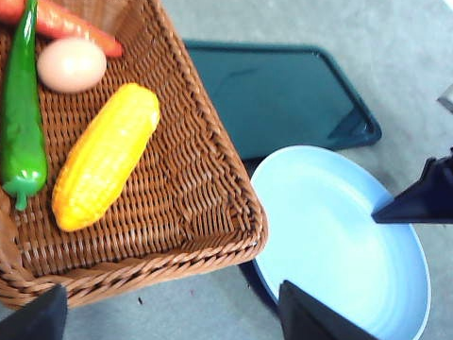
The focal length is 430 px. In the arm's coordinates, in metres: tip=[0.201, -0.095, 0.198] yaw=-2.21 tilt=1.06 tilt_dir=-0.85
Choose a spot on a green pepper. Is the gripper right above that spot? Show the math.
Green pepper: pixel (21, 116)
Going straight down, the gripper lands: below the picture
Gap right in the picture: about -0.071 m
Gap up in the picture: about 0.181 m
Picture right, in the arm's axes = (cos(yaw), sin(yaw)) = (cos(-2.21), sin(-2.21)) = (-0.597, -0.803)
Picture up, in the arm's axes = (-sin(yaw), cos(yaw)) = (0.803, -0.597)
Move = gap right * picture right + gap up * picture up = -0.071 * (-0.597, -0.803) + 0.181 * (0.803, -0.597) = (0.188, -0.051) m
Goal = tip + move = (0.201, -0.095) + (0.188, -0.051) = (0.389, -0.146) m
Length of the move = sqrt(0.188^2 + (-0.051)^2) = 0.195 m
Lined up (within 0.02 m)? 0.195 >= 0.02, so no
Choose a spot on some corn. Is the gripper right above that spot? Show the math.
Corn: pixel (106, 156)
Going straight down, the gripper lands: below the picture
Gap right in the picture: about -0.009 m
Gap up in the picture: about 0.153 m
Picture right, in the arm's axes = (cos(yaw), sin(yaw)) = (cos(-2.21), sin(-2.21)) = (-0.597, -0.803)
Picture up, in the arm's axes = (-sin(yaw), cos(yaw)) = (0.803, -0.597)
Move = gap right * picture right + gap up * picture up = -0.009 * (-0.597, -0.803) + 0.153 * (0.803, -0.597) = (0.128, -0.084) m
Goal = tip + move = (0.201, -0.095) + (0.128, -0.084) = (0.329, -0.179) m
Length of the move = sqrt(0.128^2 + (-0.084)^2) = 0.153 m
Lined up (within 0.02 m)? 0.153 >= 0.02, so no
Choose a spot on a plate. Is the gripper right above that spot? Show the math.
Plate: pixel (337, 238)
Going straight down, the gripper lands: below the picture
Gap right in the picture: about 0.239 m
Gap up in the picture: about 0.174 m
Picture right, in the arm's axes = (cos(yaw), sin(yaw)) = (cos(-2.21), sin(-2.21)) = (-0.597, -0.803)
Picture up, in the arm's axes = (-sin(yaw), cos(yaw)) = (0.803, -0.597)
Move = gap right * picture right + gap up * picture up = 0.239 * (-0.597, -0.803) + 0.174 * (0.803, -0.597) = (-0.003, -0.296) m
Goal = tip + move = (0.201, -0.095) + (-0.003, -0.296) = (0.198, -0.391) m
Length of the move = sqrt((-0.003)^2 + (-0.296)^2) = 0.296 m
Lined up (within 0.02 m)? 0.296 >= 0.02, so no
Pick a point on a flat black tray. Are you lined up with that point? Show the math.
Flat black tray: pixel (271, 88)
Going straight down, the gripper lands: below the picture
Gap right in the picture: about 0.184 m
Gap up in the picture: about 0.363 m
Picture right, in the arm's axes = (cos(yaw), sin(yaw)) = (cos(-2.21), sin(-2.21)) = (-0.597, -0.803)
Picture up, in the arm's axes = (-sin(yaw), cos(yaw)) = (0.803, -0.597)
Move = gap right * picture right + gap up * picture up = 0.184 * (-0.597, -0.803) + 0.363 * (0.803, -0.597) = (0.182, -0.364) m
Goal = tip + move = (0.201, -0.095) + (0.182, -0.364) = (0.383, -0.459) m
Length of the move = sqrt(0.182^2 + (-0.364)^2) = 0.407 m
Lined up (within 0.02 m)? 0.407 >= 0.02, so no
